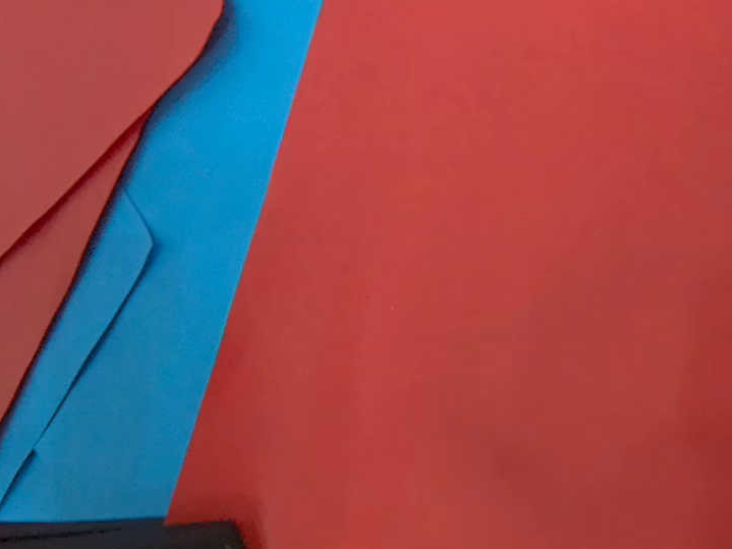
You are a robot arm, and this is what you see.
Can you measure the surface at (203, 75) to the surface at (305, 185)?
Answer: 0.05 m
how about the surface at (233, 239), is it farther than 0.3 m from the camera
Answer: no
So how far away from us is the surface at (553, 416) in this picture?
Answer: 0.12 m
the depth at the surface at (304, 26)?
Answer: 0.18 m
